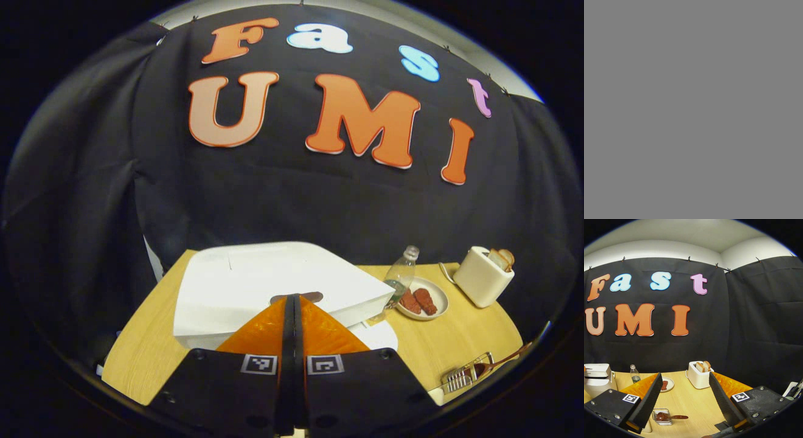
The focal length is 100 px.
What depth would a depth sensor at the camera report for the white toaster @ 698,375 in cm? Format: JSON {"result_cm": 49.7}
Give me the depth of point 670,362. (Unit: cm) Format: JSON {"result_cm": 83.0}
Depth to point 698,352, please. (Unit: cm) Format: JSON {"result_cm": 92.1}
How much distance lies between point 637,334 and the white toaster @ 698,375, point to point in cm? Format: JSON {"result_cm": 59.3}
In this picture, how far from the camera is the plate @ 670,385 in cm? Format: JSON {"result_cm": 53.8}
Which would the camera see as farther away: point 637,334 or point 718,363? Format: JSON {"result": "point 718,363"}
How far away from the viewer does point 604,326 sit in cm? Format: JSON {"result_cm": 58.6}
